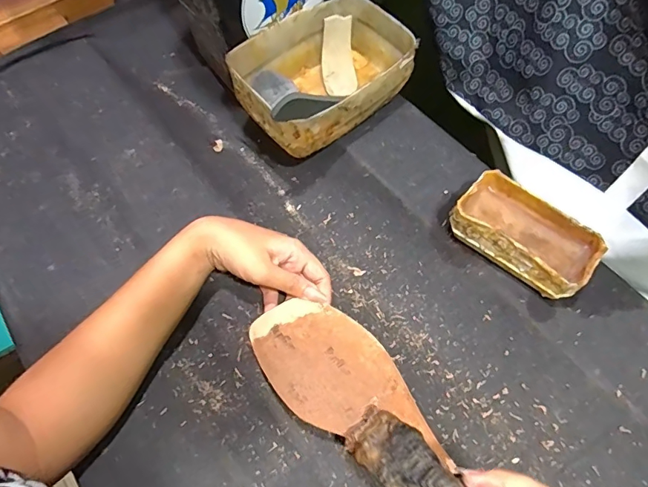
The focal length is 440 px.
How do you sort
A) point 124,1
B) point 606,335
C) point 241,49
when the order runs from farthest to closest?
point 124,1
point 241,49
point 606,335

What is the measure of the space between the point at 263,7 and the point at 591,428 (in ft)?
1.607

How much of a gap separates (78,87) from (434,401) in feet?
1.697

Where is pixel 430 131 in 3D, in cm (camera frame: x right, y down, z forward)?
(11.8, -12.4, 48.6)

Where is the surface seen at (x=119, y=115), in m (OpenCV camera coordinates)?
(-0.229, -0.143, 0.511)

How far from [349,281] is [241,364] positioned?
13.2 cm

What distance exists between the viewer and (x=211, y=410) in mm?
368

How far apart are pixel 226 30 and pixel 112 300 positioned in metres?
0.282

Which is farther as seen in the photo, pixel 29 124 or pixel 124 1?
pixel 124 1

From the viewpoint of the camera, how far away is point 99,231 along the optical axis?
1.484 ft

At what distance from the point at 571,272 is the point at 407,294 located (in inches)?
5.89

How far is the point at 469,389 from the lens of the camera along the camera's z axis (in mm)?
392

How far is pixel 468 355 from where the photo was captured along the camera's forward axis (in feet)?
1.328

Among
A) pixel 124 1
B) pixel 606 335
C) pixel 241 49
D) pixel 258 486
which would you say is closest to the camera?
pixel 258 486

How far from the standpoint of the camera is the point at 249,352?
38.5 cm

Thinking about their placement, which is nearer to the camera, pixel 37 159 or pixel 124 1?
pixel 37 159

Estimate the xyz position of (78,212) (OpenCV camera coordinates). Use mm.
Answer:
(-249, -31, 463)

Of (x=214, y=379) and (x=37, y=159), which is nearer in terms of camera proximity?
(x=214, y=379)

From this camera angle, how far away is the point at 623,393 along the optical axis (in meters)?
0.357

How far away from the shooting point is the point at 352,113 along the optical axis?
44.5 centimetres

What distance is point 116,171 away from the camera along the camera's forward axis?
18.79 inches

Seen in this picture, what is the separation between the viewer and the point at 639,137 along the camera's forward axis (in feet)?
1.455

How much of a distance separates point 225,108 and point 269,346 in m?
0.332
